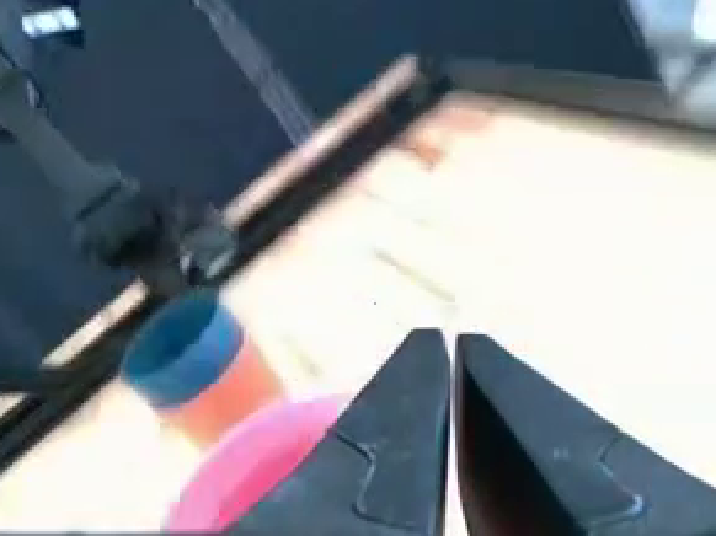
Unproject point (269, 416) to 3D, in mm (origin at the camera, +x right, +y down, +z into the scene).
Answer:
(-49, 83, 452)

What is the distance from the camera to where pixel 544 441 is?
0.07m

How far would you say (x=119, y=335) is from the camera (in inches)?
33.67

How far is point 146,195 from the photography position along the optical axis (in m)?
0.80

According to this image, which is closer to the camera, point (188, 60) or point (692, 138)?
point (692, 138)

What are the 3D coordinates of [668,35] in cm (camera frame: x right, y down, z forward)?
(96.4, -72.3, 242.5)

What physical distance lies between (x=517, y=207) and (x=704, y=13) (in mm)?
2110

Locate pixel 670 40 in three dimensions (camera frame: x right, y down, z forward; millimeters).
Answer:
(959, -698, 2394)

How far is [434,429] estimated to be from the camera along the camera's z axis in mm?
75

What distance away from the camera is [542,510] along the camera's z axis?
69mm

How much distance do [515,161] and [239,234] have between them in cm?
32.9

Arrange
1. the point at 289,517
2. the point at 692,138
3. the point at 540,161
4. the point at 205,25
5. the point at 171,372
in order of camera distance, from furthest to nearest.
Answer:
the point at 205,25
the point at 540,161
the point at 692,138
the point at 171,372
the point at 289,517

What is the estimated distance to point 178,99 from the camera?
1.42m

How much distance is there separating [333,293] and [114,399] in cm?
26.0

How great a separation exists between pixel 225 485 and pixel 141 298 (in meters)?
0.49

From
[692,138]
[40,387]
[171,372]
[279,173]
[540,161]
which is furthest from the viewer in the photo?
[279,173]

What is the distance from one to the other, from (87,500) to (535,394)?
0.67 m

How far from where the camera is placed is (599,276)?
520 millimetres

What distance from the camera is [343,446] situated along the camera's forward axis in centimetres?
7.2

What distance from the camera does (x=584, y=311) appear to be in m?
0.50

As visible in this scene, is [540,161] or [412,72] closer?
[540,161]

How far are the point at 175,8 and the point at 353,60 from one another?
0.34 m
